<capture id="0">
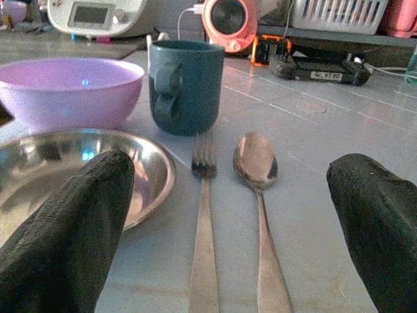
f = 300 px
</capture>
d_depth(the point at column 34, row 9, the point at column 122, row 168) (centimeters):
90.1
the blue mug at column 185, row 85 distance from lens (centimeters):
28.2
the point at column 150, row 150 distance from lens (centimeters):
23.9
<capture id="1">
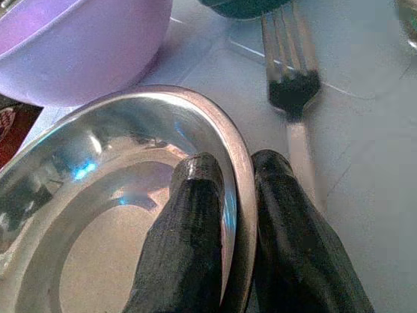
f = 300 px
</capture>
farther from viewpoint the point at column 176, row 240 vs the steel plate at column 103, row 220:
steel plate at column 103, row 220
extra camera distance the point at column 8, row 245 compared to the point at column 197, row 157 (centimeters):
5.9
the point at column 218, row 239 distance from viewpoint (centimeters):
6.4
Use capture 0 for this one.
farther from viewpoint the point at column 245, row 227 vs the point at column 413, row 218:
point at column 245, row 227
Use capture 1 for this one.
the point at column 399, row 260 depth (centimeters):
8.1
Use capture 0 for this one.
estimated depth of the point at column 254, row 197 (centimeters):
24.4
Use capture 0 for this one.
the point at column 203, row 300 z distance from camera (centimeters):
16.0
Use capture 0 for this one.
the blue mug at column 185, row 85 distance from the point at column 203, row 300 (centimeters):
18.8
